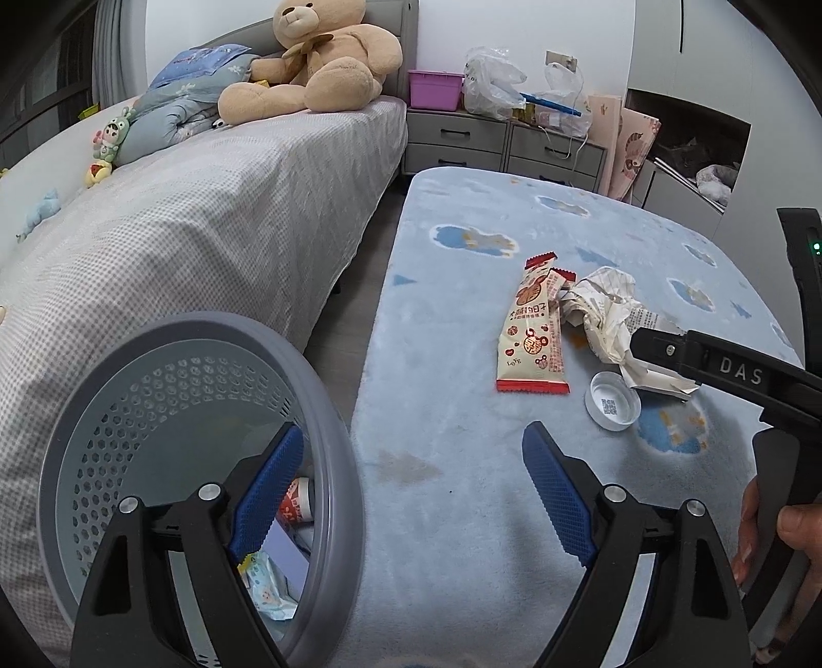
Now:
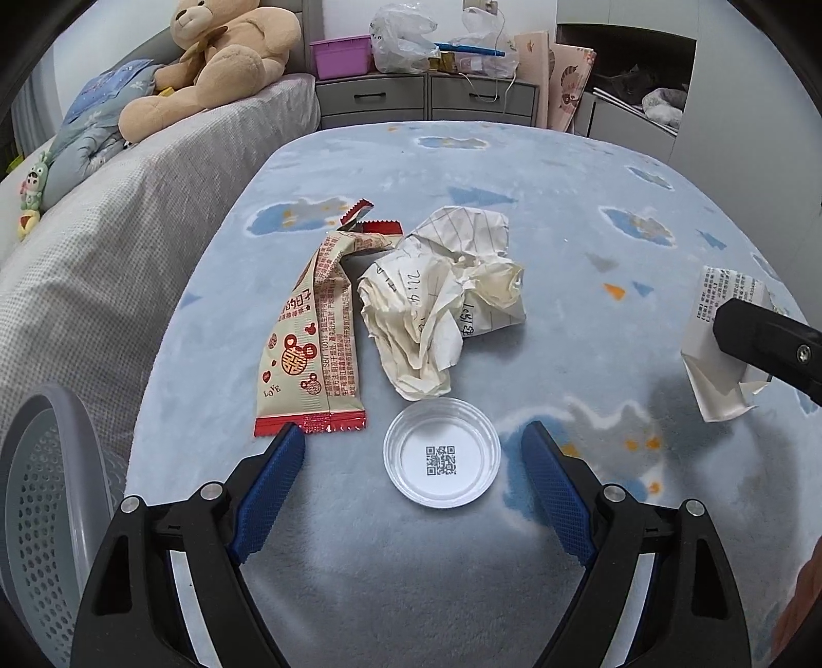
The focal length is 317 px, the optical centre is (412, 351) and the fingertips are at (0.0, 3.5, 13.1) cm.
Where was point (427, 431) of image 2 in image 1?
[601, 390]
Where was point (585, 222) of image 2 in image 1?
[660, 288]
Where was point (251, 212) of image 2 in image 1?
[430, 226]
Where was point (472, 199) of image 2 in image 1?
[593, 259]
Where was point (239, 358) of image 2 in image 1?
[471, 335]
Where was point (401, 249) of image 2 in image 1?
[583, 287]
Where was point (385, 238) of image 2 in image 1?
[567, 280]
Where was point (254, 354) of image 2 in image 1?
[483, 336]
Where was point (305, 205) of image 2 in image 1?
[478, 234]
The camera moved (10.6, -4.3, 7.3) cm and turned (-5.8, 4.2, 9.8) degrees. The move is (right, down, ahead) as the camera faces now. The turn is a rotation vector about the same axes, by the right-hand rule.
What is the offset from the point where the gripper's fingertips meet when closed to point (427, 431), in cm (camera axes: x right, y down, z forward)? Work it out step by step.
Same point in image 1: (601, 390)
Lens distortion: too large to triangulate
Estimated depth ≈ 11.6 cm
Right of the camera = (x - centre x) × depth / focal length = (427 - 412) × 11.6 / 317 = 0.5 cm
Down from the camera = (y - centre y) × depth / focal length = (431 - 351) × 11.6 / 317 = 2.9 cm
Offset = (right, down, depth) - fingertips = (0.5, 2.9, 11.6) - (0.0, 3.5, 13.1) = (0.5, -0.6, -1.5) cm
Between the fingers? yes
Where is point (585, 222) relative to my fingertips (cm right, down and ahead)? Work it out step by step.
Same point in image 1: (660, 288)
Lens distortion: too large to triangulate
Estimated depth ≈ 20.9 cm
Right of the camera ≈ 13.8 cm
Down from the camera ≈ -10.2 cm
Offset = (right, down, depth) - fingertips = (13.8, -10.2, 20.9) - (0.0, 3.5, 13.1) = (13.8, -13.7, 7.8) cm
Between the fingers? no
